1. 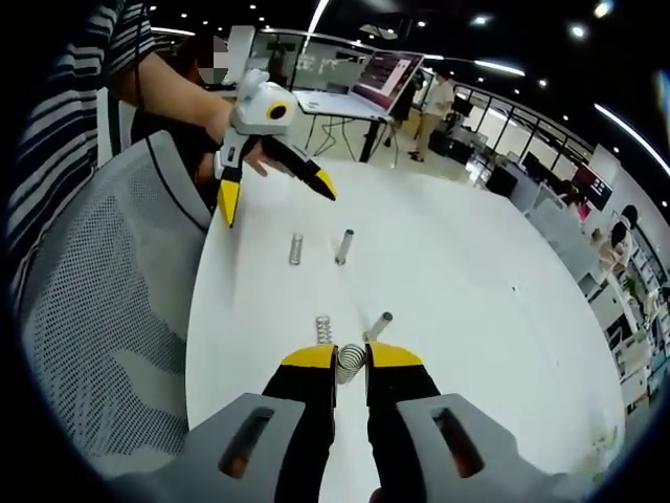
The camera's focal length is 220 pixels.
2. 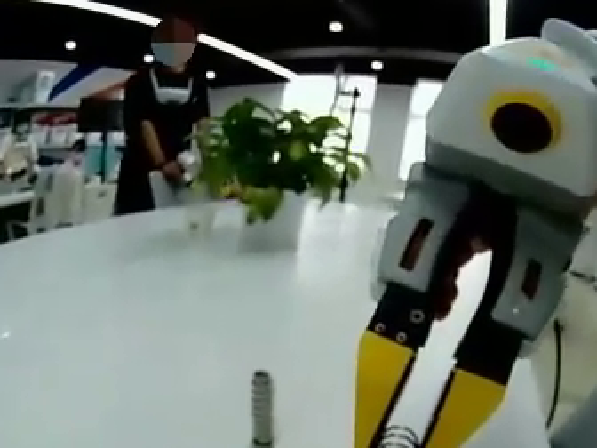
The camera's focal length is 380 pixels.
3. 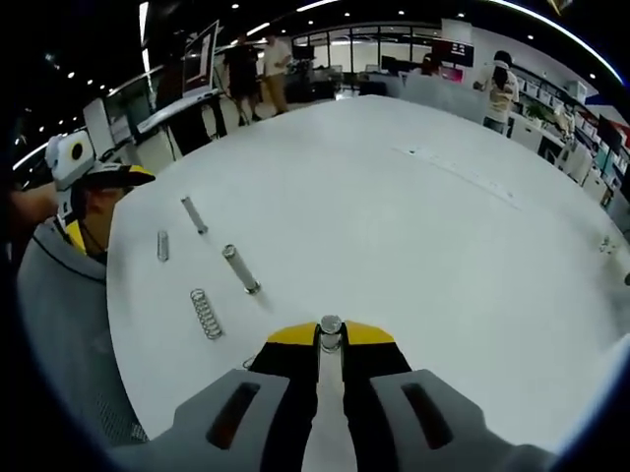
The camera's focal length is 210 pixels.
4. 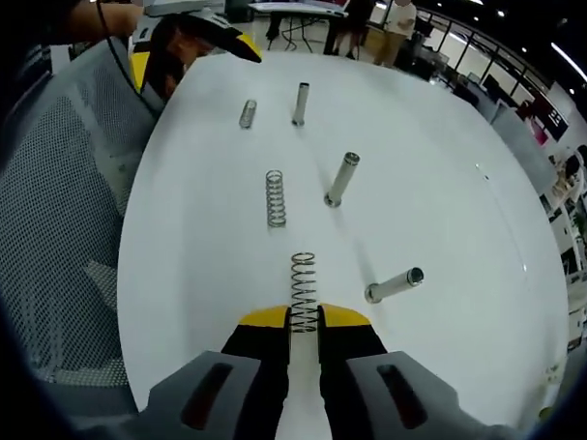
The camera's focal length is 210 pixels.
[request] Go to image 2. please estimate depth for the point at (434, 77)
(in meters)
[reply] 4.82 meters
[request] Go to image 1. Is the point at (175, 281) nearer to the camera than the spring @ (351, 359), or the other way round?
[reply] the spring @ (351, 359)
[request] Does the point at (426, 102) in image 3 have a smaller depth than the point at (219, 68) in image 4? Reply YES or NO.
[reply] NO
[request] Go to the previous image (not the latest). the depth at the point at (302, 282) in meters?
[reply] 0.19 meters
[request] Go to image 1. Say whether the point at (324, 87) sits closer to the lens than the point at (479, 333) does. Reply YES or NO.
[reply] NO
